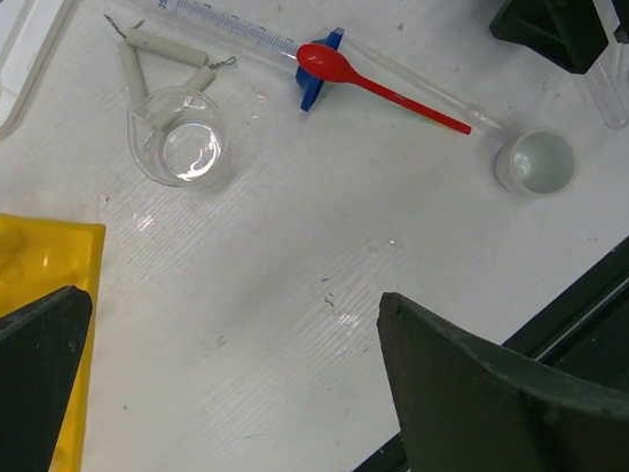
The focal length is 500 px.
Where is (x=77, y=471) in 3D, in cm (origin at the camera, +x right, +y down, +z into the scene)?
(-17.4, 17.3, 34.0)

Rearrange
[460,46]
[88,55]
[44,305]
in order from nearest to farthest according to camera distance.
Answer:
[44,305] → [88,55] → [460,46]

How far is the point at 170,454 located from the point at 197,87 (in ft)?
0.877

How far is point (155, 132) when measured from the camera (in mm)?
339

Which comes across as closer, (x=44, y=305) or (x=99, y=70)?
(x=44, y=305)

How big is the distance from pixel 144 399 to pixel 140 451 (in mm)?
40

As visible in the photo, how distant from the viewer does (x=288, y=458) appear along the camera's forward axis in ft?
1.198

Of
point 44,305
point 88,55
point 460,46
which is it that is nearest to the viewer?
point 44,305

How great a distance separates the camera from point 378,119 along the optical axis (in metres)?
0.363

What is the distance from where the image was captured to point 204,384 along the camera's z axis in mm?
354

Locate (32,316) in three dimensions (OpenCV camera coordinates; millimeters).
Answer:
(-64, 18, 105)

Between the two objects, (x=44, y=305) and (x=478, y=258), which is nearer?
(x=44, y=305)

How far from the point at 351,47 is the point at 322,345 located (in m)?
0.214

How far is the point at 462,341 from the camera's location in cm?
10.4

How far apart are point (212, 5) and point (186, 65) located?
4.7 centimetres

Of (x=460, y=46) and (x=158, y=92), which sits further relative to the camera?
(x=460, y=46)

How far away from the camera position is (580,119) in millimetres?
382

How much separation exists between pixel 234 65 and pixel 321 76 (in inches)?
3.08

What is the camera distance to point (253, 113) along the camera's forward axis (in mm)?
351

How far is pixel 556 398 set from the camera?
0.244 feet

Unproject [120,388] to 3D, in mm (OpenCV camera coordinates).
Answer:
(-142, 112, 346)

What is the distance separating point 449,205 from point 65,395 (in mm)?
303

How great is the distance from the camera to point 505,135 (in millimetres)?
376
